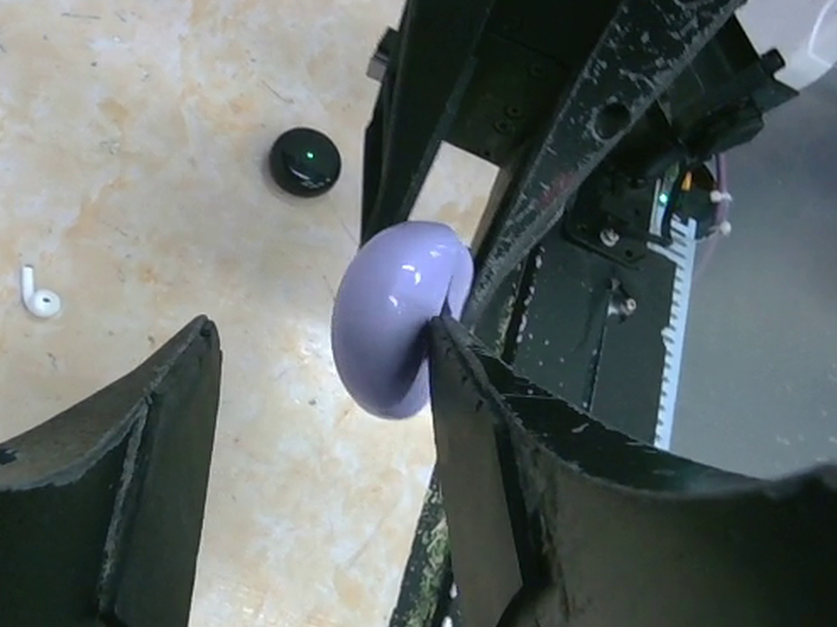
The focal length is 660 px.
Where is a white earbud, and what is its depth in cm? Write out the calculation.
Location: (44, 303)
Opposite edges: (20, 278), (53, 315)
Apparent size = √((53 - 20)² + (315 - 278)²) = 50 px
True size ≈ 2.9 cm
Distance from the camera = focal length · true size / apparent size = 660 · 2.9 / 50 = 38.3 cm
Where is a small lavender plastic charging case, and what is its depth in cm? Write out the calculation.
Location: (416, 266)
Opposite edges: (361, 406), (428, 224)
Apparent size = √((428 - 361)² + (406 - 224)²) = 194 px
True size ≈ 4.7 cm
Distance from the camera = focal length · true size / apparent size = 660 · 4.7 / 194 = 16.0 cm
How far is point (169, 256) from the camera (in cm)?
40.3
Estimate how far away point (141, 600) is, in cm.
8.7
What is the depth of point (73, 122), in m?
0.416
